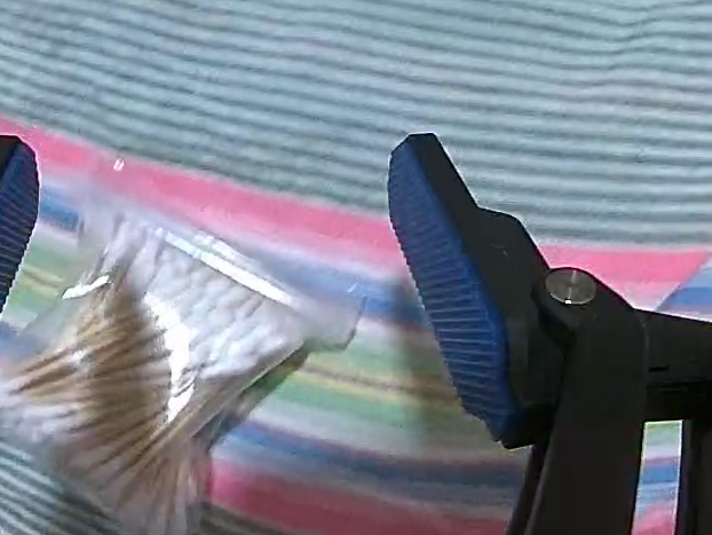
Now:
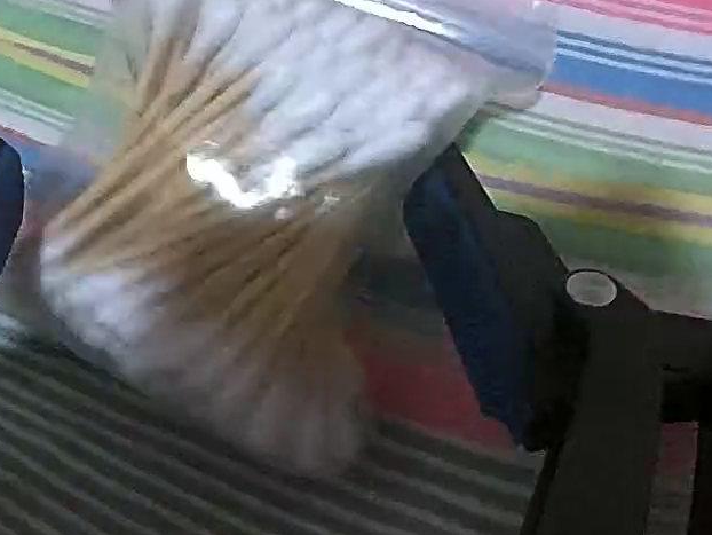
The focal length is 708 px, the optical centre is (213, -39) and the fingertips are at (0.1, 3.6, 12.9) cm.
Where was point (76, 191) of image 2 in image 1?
[30, 354]
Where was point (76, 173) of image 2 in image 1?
[28, 344]
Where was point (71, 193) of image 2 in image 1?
[24, 355]
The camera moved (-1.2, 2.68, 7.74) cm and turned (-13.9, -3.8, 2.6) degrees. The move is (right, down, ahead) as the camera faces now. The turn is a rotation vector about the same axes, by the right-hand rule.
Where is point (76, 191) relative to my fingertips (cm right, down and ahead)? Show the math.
Match in image 1: (30, 354)
Lens distortion: too large to triangulate
Depth ≈ 11.1 cm
Right of the camera ≈ -2.3 cm
Down from the camera ≈ 3.8 cm
Offset = (right, down, depth) - fingertips = (-2.3, 3.8, 11.1) - (0.1, 3.6, 12.9) = (-2.4, 0.2, -1.8) cm
If I closed now, would that point be between the fingertips? maybe
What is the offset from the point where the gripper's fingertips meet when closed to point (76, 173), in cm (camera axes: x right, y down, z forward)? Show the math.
Match in image 1: (28, 344)
Lens distortion: too large to triangulate
Depth ≈ 11.4 cm
Right of the camera ≈ -2.3 cm
Down from the camera ≈ 3.6 cm
Offset = (right, down, depth) - fingertips = (-2.3, 3.6, 11.4) - (0.1, 3.6, 12.9) = (-2.4, 0.0, -1.5) cm
If I closed now, would that point be between the fingertips? maybe
